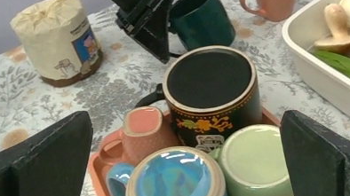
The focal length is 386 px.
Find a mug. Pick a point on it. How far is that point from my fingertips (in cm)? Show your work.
Where the fingertips would meet: pixel (185, 119), depth ≈ 14.9 cm
Mug: pixel (201, 18), depth ≈ 55.8 cm
Ahead = object depth - fingertip depth = 55.8 - 14.9 = 40.9 cm
Right of the fingertips ≈ 2.1 cm
Down from the fingertips ≈ -9.5 cm
Straight-line distance = √(ahead² + right² + down²) = √(40.9² + 2.1² + (-9.5)²) = 42.0 cm
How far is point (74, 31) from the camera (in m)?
0.60
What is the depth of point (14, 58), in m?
0.74
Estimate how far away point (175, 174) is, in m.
0.33
